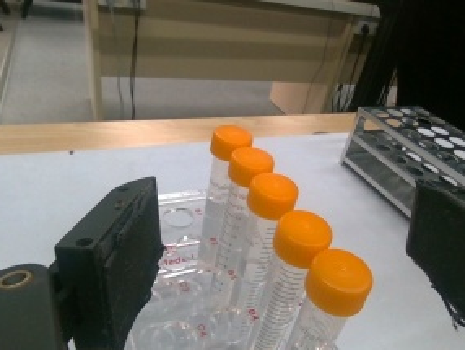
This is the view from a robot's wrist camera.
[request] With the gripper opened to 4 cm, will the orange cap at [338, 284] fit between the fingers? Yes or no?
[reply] yes
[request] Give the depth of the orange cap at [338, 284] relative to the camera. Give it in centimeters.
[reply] 11.2 cm
